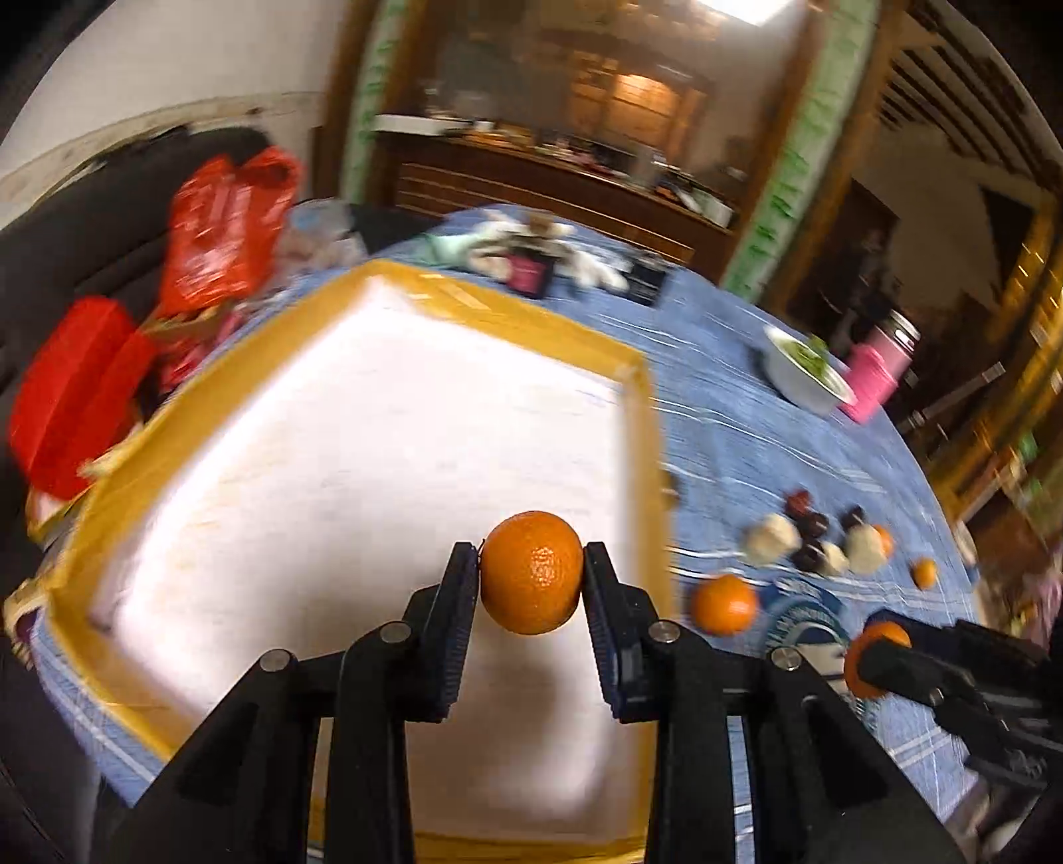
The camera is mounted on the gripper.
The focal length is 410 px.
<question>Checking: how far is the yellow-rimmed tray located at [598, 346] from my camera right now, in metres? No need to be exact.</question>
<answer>Approx. 0.30m</answer>
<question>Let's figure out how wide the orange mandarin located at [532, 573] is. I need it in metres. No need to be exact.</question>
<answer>Approx. 0.03m</answer>
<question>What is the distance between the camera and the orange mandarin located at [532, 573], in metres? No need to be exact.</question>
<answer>Approx. 0.11m</answer>
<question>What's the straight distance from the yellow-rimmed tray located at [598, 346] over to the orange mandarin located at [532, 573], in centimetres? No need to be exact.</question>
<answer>Approx. 23cm</answer>
